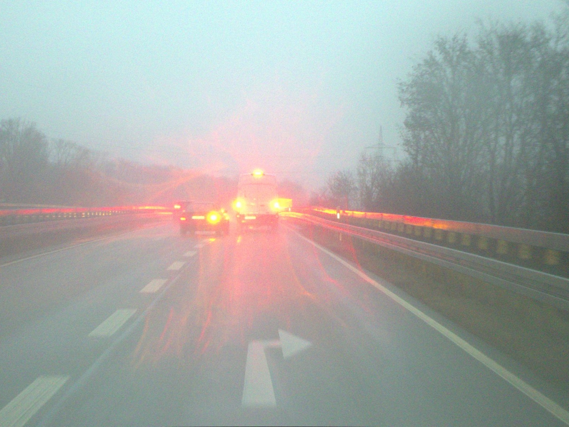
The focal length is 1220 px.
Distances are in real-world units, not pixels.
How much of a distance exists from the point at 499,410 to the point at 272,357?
3.13 meters

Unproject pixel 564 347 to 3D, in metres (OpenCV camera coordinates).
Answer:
(2.98, 1.42, 13.04)

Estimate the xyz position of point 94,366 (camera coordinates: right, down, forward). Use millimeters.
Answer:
(-1641, 1311, 10483)

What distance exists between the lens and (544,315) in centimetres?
1577

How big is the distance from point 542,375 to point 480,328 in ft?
11.7

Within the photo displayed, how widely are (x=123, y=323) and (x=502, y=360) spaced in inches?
188

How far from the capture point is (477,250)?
19.0m

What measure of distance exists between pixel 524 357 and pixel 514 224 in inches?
865

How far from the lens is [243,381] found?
971cm

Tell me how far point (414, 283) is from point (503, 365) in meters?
10.1

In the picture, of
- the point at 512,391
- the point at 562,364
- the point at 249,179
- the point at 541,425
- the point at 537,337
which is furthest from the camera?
the point at 249,179

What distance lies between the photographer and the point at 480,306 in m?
16.9

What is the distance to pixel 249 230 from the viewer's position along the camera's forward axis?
56.3 meters

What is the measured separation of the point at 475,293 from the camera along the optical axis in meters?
19.3

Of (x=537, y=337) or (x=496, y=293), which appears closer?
(x=537, y=337)

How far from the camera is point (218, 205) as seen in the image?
49.0 metres

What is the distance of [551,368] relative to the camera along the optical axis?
35.3 ft

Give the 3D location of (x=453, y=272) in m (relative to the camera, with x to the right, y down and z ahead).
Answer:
(3.19, 1.11, 23.10)

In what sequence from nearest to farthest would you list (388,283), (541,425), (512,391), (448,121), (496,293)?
(541,425) → (512,391) → (496,293) → (388,283) → (448,121)

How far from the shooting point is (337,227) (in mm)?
41690

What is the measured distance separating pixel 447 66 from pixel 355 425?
1486 inches

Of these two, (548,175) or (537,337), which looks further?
(548,175)

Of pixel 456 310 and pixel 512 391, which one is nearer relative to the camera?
pixel 512 391
